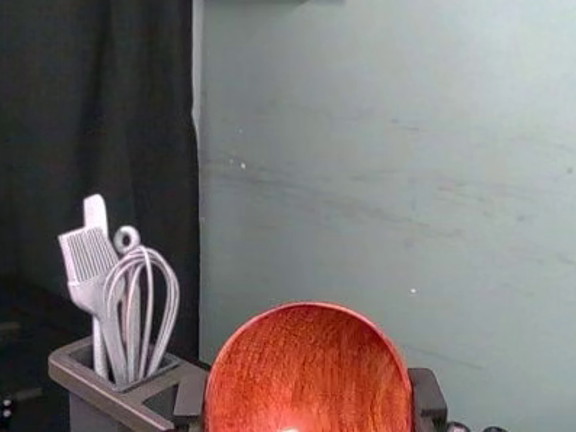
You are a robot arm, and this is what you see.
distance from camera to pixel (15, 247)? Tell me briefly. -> Estimated at 90.0 cm.
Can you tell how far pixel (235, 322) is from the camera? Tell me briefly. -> Somewhere near 106.3 cm.
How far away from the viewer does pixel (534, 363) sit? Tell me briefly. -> Roughly 78.0 cm from the viewpoint.
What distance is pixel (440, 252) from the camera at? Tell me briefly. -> Close to 81.9 cm.
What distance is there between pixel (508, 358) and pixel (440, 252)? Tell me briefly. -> Roughly 16.7 cm.
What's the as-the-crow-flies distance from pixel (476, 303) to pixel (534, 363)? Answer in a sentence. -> I get 10.4 cm.
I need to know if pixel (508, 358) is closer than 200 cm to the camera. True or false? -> true
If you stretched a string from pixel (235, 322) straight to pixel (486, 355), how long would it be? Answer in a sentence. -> That's roughly 44.8 cm.
